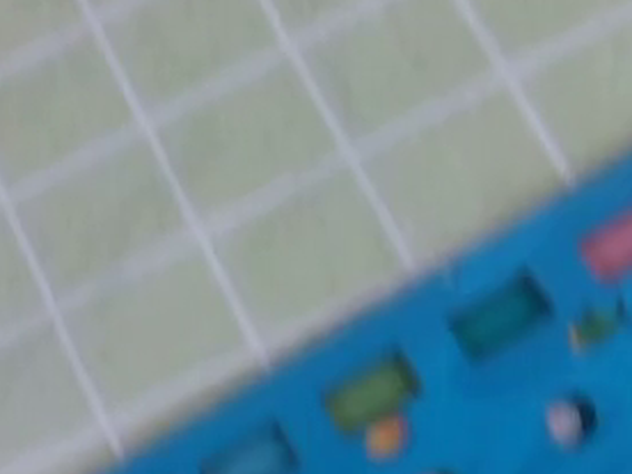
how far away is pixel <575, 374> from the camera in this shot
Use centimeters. 37
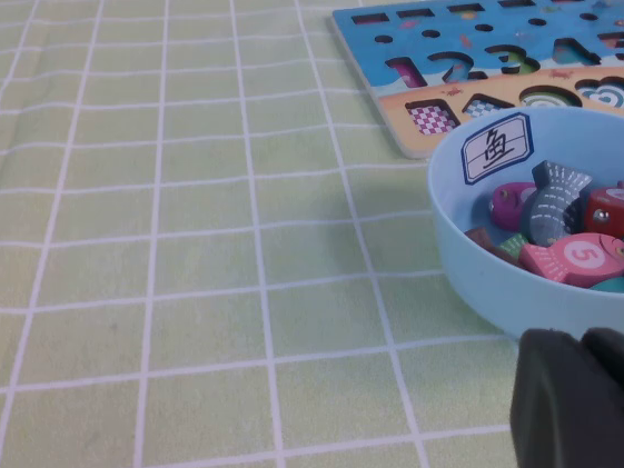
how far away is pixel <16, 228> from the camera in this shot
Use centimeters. 32
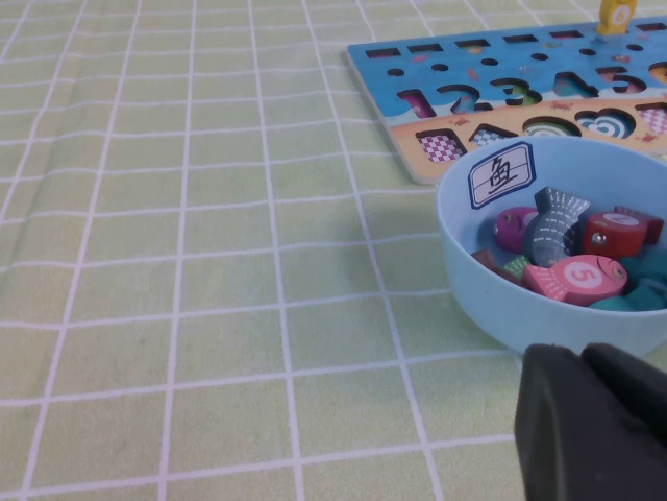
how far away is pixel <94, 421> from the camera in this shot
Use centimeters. 25
